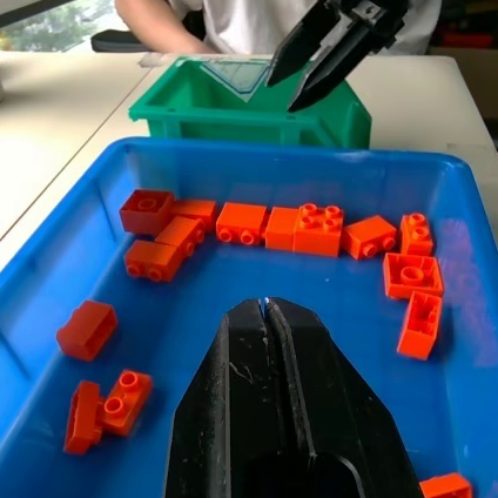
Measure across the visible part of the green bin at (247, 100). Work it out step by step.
Real size ≈ 17.9 cm
Edges: (142, 95), (365, 107)
Size in the image = √((365 - 142)² + (107 - 95)²) = 223 px
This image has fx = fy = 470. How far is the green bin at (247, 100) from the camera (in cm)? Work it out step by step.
Depth = focal length · real size / size in the image = 470 · 17.9 / 223 = 37.7 cm
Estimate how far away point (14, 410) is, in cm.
22.3
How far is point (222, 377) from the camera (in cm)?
6.9
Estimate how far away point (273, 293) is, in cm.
27.7
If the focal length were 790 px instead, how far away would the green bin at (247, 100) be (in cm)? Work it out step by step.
Depth = focal length · real size / size in the image = 790 · 17.9 / 223 = 63.4 cm
